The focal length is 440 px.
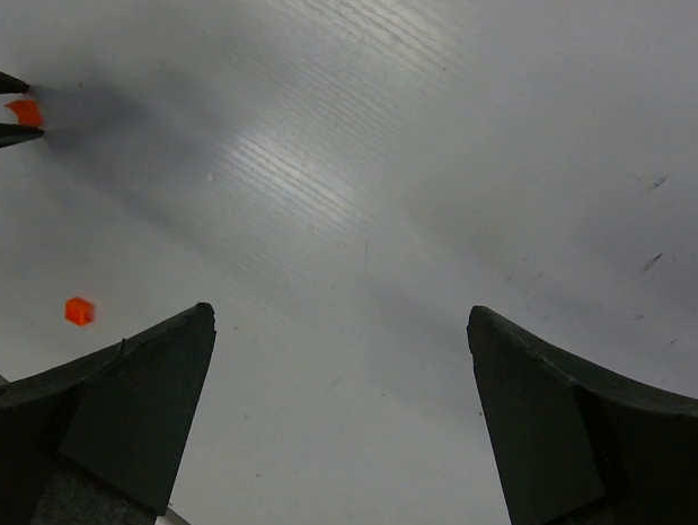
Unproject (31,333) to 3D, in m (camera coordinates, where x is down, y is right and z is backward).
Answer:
(0.059, -0.263, -0.367)

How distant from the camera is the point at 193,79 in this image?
25.5cm

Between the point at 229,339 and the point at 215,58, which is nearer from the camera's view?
the point at 215,58

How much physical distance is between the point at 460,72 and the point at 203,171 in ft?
0.519

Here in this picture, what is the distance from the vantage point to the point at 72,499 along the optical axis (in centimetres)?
7.8

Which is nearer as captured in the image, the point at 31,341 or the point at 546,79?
the point at 546,79

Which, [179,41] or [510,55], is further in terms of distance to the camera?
[179,41]

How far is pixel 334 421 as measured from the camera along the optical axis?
293 mm

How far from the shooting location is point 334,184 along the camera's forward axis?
0.246 m

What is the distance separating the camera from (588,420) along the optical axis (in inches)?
2.82

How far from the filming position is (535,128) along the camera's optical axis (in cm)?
20.7

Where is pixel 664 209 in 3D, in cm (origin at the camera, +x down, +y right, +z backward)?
(-2.4, 14.5, -19.9)

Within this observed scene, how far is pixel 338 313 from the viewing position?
0.269 meters

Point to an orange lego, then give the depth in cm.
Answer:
(79, 312), 33.0 cm

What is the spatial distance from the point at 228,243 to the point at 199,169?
4.8cm

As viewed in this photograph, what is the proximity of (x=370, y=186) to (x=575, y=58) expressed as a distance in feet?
0.369

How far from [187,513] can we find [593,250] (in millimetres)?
368

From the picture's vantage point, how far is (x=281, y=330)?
0.286 m
